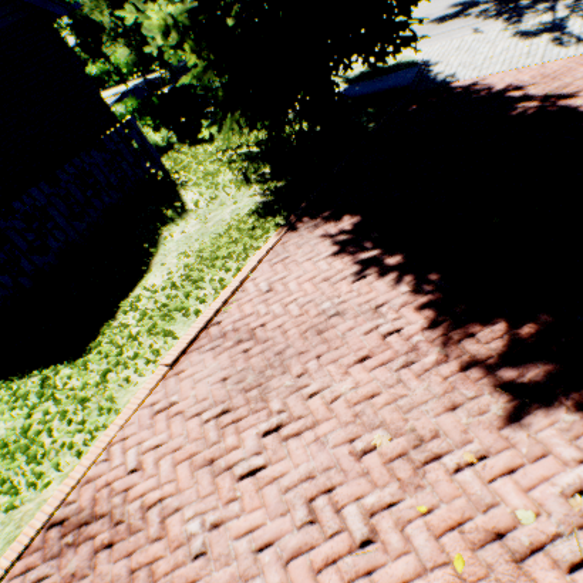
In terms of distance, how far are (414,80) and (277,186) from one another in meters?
5.73

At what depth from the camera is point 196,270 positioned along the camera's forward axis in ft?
25.5

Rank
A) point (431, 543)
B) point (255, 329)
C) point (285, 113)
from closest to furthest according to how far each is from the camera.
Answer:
point (431, 543), point (255, 329), point (285, 113)

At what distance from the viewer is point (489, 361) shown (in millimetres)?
3831

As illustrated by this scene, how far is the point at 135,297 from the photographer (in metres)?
7.72

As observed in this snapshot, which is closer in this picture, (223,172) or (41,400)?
(41,400)

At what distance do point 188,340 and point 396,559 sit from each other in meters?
3.73

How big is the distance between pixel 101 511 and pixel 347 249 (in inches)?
163

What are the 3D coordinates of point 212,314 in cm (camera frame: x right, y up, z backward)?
(-103, -32, -617)

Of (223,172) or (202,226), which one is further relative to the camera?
(223,172)

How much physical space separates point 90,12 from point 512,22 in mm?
14817

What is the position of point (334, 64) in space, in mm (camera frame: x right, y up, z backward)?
(1035, 5269, -10615)

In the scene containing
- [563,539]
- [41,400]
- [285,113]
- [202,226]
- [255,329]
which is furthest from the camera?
[285,113]

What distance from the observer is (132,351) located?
21.0 ft

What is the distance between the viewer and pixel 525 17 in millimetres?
12507

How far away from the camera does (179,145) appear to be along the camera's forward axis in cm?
1416

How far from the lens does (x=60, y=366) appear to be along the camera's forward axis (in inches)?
263

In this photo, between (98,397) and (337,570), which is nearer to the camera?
(337,570)

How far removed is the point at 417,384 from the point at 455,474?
0.92 meters

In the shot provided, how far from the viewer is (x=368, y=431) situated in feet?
12.3

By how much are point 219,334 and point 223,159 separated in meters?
6.19

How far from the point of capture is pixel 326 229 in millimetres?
7057

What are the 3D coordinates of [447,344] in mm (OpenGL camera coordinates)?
(1475, -504, -4180)
